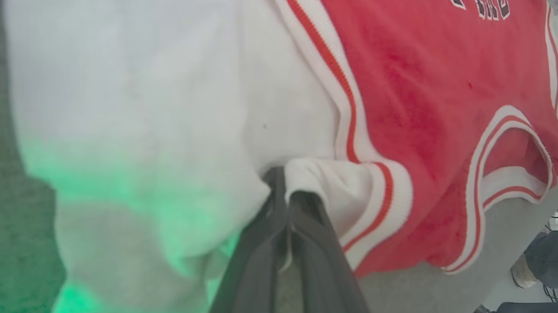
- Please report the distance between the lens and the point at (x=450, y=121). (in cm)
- I'd say 14.2 centimeters.
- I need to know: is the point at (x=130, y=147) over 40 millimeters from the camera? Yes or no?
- yes
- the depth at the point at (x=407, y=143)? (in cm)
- Somewhere near 13.4 centimeters.
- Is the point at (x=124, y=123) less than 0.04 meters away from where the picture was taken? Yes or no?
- no
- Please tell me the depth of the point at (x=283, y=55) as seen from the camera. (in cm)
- Roughly 10.7 centimeters.
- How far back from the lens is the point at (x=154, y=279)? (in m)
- The camera is 0.083 meters from the point at (x=154, y=279).
